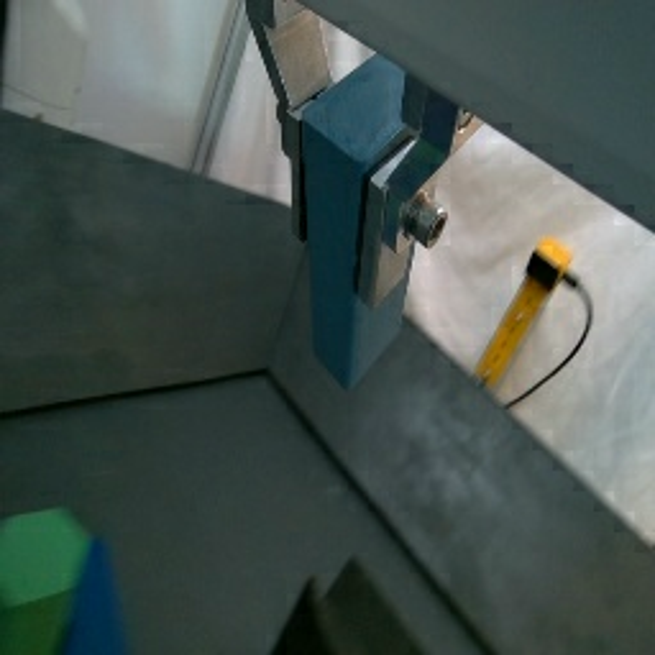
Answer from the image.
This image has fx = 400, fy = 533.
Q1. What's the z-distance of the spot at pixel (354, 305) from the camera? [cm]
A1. roughly 13.9 cm

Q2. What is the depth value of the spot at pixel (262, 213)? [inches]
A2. roughly 24.6 in

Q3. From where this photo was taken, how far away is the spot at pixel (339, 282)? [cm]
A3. roughly 13.7 cm

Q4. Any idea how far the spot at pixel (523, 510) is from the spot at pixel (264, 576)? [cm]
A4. roughly 32.7 cm

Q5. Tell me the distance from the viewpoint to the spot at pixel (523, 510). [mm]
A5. roughly 492 mm

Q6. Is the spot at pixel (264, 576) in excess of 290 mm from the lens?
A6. yes

